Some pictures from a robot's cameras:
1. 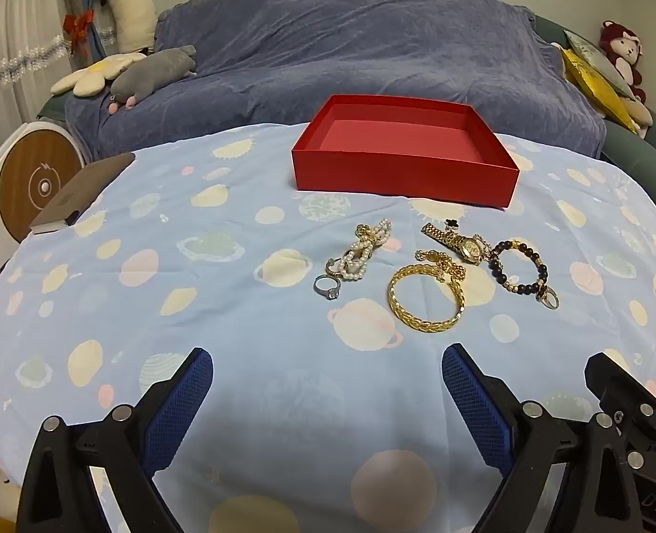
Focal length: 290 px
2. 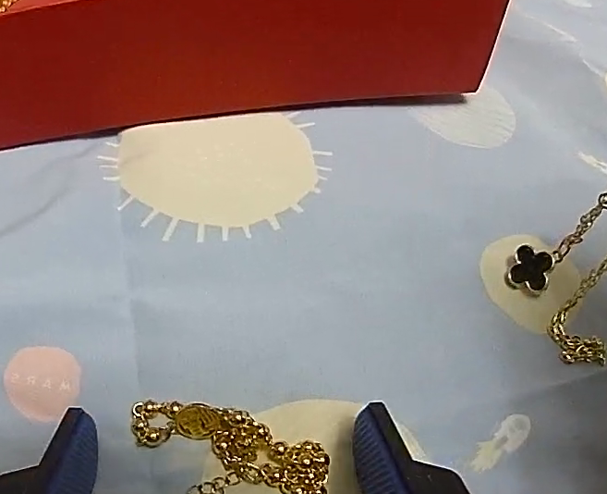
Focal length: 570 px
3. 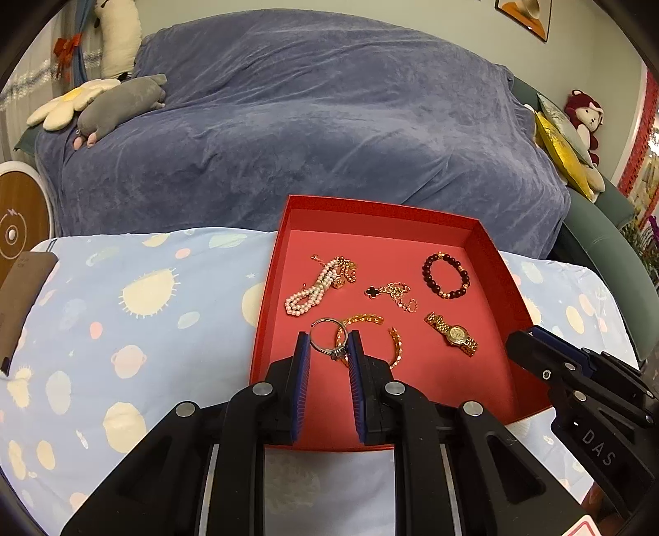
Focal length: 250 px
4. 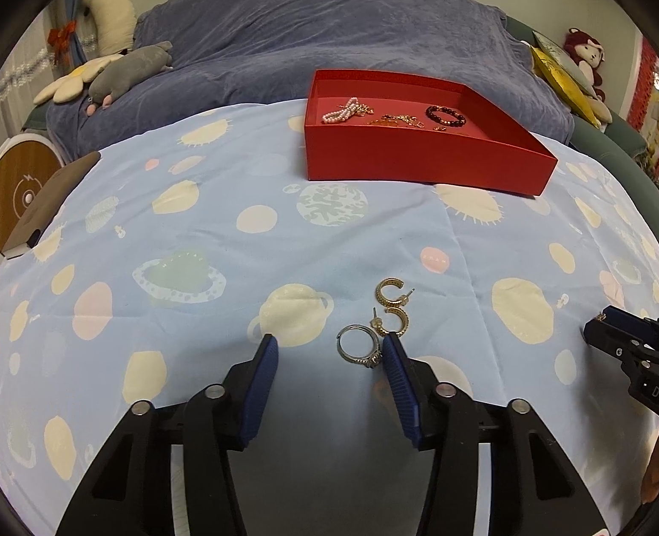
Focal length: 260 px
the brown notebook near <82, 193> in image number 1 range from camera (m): 0.347
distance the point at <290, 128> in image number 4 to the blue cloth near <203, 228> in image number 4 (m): 0.170
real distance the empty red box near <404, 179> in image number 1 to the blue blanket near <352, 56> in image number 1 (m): 1.003
